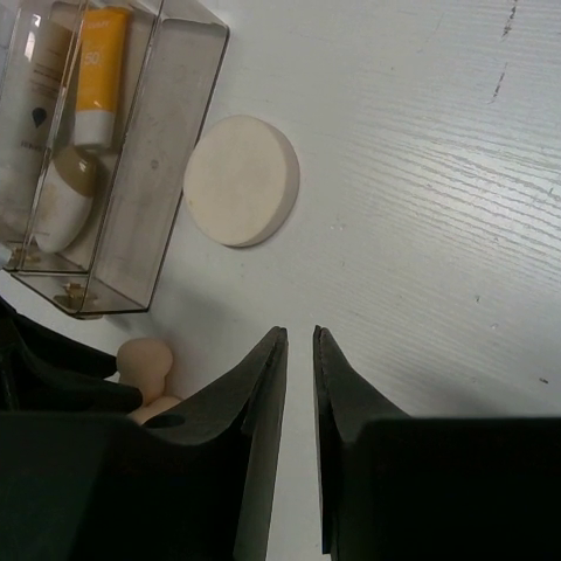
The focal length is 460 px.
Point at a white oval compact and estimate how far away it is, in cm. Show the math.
Position in the image: (242, 174)
Endpoints: (213, 239), (270, 125)
Apparent size = sqrt((270 - 213)**2 + (239 - 125)**2) = 127 px
Real size ~ 8.5 cm
Distance = focal length * real size / apparent size = 460 * 8.5 / 127 = 30.8 cm
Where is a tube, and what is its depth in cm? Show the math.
Position in the image: (104, 26)
Endpoints: (80, 75), (119, 80)
Apparent size = sqrt((119 - 80)**2 + (80 - 75)**2) = 39 px
Real size ~ 3.2 cm
Distance = focal length * real size / apparent size = 460 * 3.2 / 39 = 37.7 cm
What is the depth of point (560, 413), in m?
0.224
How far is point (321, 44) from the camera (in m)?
0.292
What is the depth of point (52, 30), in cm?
37.1
